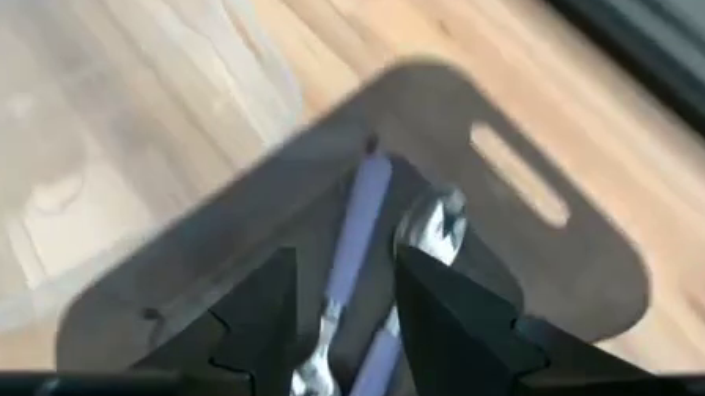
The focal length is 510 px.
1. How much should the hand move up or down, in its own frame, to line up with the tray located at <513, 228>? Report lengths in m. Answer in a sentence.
The gripper's vertical error to the tray located at <513, 228>, expressed in its own frame, is 0.060 m down.
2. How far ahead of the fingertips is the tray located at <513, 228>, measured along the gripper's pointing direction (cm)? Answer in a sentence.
Moving straight along its axis, the tool tip reaches the level of the tray located at <513, 228> after 13.8 cm.
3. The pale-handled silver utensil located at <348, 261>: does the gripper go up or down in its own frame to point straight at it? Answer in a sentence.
For pointing at the pale-handled silver utensil located at <348, 261>, the required vertical shift in the gripper's frame is down.
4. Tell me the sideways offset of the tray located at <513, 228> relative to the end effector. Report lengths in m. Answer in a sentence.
Taken left-right from the claw, the tray located at <513, 228> is located 0.096 m to the right.
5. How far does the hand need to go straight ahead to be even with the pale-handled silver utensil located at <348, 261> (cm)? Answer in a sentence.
Projected onto the approach axis, the distance from the fingertips to the pale-handled silver utensil located at <348, 261> comes to 13.5 cm.
